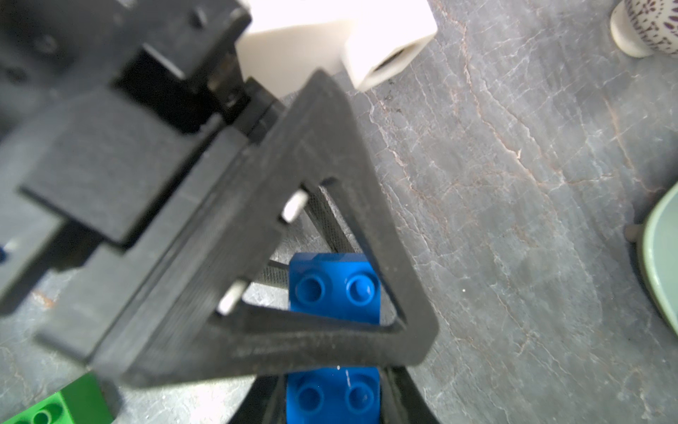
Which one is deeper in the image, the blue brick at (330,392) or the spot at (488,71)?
The spot at (488,71).

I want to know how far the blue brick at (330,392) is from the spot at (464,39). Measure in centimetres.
About 23.7cm.

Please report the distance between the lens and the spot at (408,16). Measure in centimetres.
About 8.7cm.

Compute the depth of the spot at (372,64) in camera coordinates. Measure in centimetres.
About 9.5cm.

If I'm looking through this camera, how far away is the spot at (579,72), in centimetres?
About 19.6cm.

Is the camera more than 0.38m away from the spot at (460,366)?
No.

